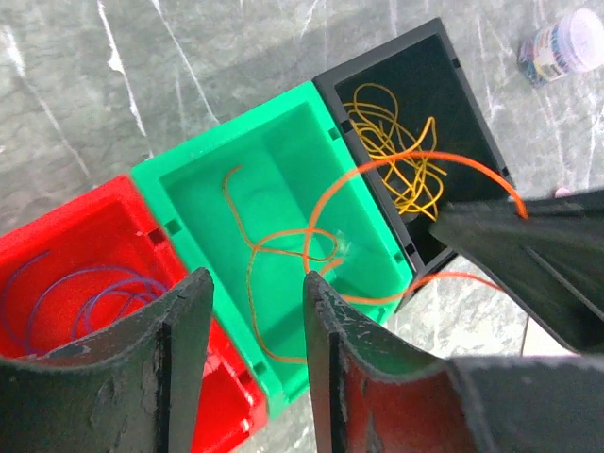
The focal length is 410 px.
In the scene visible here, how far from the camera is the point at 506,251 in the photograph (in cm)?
17.4

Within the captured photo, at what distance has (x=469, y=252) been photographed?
185 millimetres

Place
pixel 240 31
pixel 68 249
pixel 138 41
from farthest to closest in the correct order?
pixel 240 31 > pixel 138 41 > pixel 68 249

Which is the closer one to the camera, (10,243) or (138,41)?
(10,243)

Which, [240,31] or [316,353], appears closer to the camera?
[316,353]

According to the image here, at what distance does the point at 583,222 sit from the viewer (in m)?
0.153

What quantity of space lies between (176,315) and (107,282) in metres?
0.187

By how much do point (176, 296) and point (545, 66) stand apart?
0.470m

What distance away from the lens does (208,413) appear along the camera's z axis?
26.1 cm

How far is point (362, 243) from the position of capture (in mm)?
278

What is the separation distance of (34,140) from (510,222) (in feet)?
0.873

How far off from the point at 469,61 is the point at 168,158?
1.142ft

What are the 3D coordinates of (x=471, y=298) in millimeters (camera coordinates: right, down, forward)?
(162, 70, 403)

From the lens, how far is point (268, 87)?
0.318 meters

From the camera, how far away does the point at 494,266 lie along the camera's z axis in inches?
7.20

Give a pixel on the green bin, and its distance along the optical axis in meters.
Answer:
[271, 151], 0.307 meters

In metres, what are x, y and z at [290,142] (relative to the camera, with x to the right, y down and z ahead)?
(-0.009, -0.058, 0.279)

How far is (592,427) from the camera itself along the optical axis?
1.26 inches

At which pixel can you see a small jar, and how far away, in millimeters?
[568, 42], 412 millimeters
